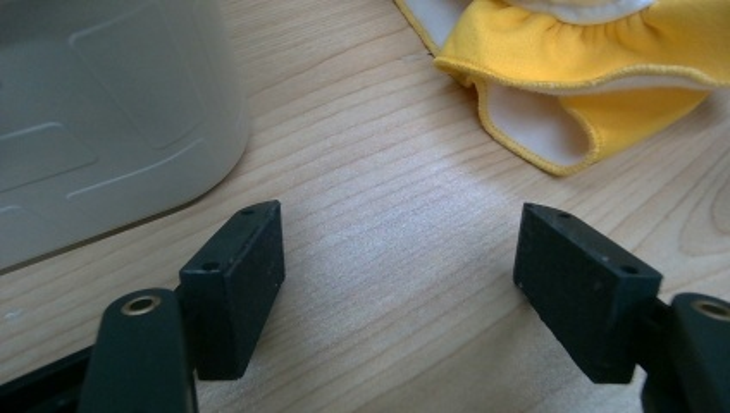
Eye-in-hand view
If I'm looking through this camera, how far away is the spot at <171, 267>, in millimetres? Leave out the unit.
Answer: 106
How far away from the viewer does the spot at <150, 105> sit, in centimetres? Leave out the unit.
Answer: 8.3
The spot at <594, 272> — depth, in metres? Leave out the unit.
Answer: 0.066
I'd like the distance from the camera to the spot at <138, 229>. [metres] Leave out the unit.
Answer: 0.111
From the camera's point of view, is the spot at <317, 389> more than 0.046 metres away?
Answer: Yes
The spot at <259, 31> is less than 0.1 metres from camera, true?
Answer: No
